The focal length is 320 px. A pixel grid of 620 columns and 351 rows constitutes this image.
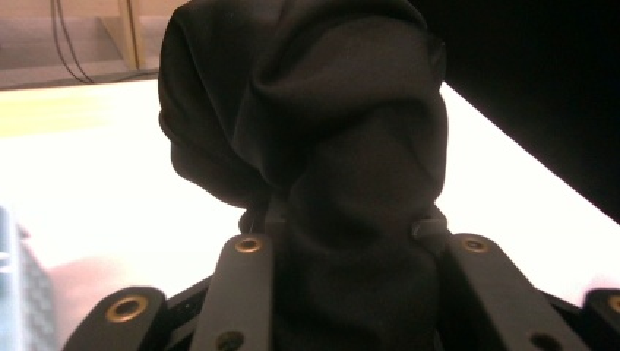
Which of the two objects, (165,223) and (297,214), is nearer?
(297,214)

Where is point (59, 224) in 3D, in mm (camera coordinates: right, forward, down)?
(-194, 243, 38)

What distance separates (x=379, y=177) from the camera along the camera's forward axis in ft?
0.223

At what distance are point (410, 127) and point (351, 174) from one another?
0.66 inches

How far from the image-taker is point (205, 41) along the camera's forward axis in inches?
3.23

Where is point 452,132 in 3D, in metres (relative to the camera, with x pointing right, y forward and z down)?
(0.219, 0.488, -0.067)

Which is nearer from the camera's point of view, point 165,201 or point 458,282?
point 458,282

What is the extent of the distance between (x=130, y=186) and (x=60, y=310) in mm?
108

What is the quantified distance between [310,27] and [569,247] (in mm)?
465

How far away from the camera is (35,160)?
27.3 cm

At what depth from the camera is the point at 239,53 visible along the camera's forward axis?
0.078m

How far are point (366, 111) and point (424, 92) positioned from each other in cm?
1.4

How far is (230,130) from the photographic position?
8.7 centimetres

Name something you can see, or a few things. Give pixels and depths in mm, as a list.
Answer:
- fabric [322, 146]: 70 mm

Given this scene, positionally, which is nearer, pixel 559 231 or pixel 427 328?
pixel 427 328

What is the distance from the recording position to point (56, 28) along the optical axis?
1173mm

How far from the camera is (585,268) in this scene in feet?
1.216

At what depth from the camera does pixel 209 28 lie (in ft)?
0.265
